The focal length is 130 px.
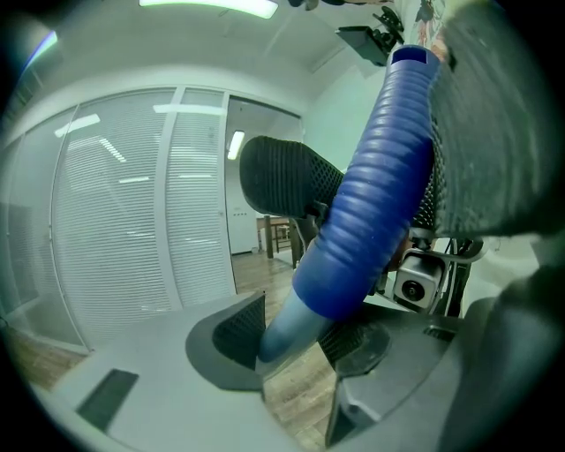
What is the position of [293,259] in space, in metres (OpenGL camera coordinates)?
(0.157, -0.758, -2.886)

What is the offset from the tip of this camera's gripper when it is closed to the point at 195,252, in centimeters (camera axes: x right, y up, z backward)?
(-72.5, -16.1, -81.1)

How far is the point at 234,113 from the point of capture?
92.16 inches

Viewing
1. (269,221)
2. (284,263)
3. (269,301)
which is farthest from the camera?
(269,221)

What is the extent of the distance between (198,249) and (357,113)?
5.818ft

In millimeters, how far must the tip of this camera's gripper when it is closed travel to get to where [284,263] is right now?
3624

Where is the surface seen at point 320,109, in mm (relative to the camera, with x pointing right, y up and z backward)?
(381, 1311, -1209)

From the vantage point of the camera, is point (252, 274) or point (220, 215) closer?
point (220, 215)

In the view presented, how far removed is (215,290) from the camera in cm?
98.9

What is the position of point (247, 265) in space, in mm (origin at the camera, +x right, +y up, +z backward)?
(-1115, -1161, -3649)

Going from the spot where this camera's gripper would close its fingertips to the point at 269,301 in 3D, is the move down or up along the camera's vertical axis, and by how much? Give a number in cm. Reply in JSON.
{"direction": "down", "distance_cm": 115.7}

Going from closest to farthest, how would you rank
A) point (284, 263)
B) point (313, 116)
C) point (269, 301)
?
point (313, 116) → point (269, 301) → point (284, 263)

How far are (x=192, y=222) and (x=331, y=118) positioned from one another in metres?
1.622

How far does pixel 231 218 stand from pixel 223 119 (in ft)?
12.721

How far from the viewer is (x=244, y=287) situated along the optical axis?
241.6cm

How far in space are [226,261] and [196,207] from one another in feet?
1.680

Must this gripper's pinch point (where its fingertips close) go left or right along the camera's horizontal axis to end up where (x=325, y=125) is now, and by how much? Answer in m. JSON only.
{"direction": "right", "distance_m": 0.407}

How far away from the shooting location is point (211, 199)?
3.251 ft

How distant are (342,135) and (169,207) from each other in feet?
5.275

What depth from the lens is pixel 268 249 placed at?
4248 millimetres

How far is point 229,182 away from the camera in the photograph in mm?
4466

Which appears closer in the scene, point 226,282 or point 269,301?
point 226,282

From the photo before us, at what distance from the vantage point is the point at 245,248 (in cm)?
481.9

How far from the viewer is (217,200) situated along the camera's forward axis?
1.017 metres

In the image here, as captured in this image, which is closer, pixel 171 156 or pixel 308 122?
pixel 171 156

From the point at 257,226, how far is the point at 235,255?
1379 millimetres

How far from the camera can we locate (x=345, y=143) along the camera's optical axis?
1.062 m
